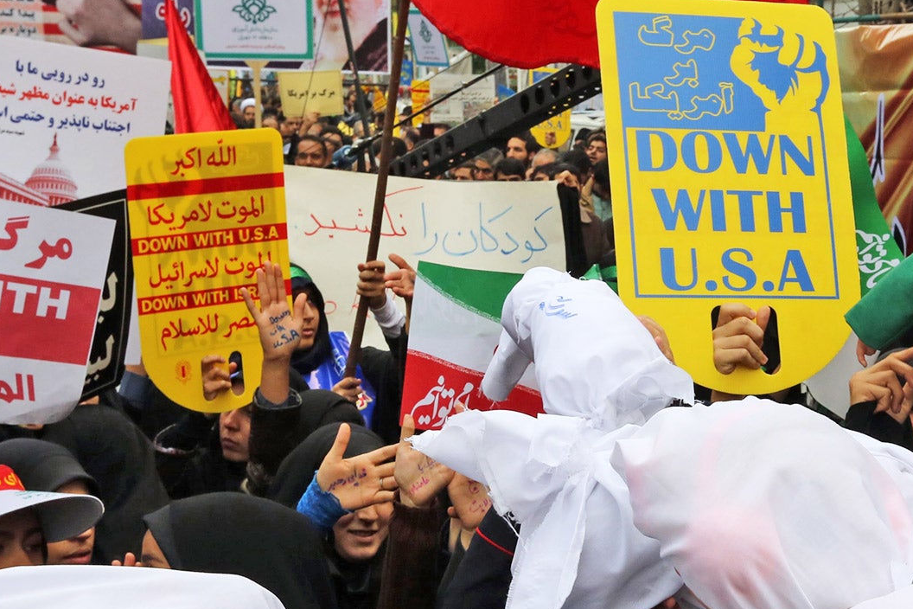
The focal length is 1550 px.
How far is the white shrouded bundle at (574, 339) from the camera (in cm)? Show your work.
Opposite edges: (502, 327), (692, 383)
Real span ≈ 29.5 cm
Apparent span = √((692 - 502)² + (383 - 327)²) = 198 px
Distance = focal length × real span / apparent span = 1550 × 29.5 / 198 = 230.9 cm
